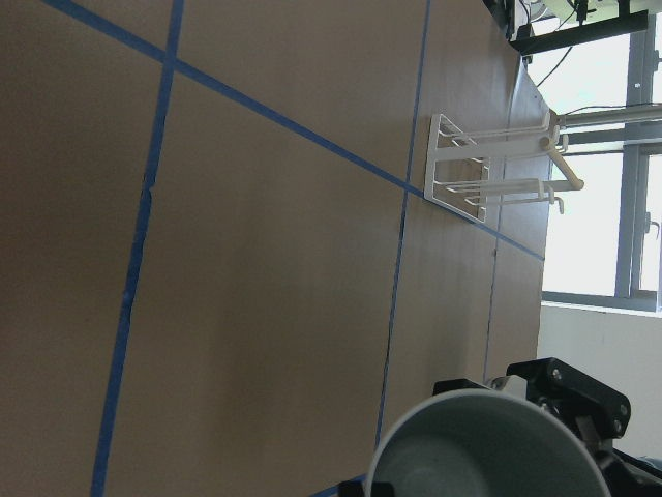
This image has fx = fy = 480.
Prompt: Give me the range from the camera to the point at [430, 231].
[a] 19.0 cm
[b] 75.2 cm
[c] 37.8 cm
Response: b

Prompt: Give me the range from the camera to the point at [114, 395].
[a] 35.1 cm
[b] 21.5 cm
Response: a

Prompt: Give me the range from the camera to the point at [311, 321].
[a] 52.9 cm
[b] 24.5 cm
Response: a

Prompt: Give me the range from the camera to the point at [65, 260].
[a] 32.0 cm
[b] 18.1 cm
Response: a

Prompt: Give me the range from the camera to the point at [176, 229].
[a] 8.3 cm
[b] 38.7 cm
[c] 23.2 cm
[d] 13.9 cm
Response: b

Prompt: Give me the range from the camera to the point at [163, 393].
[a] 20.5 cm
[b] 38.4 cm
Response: b

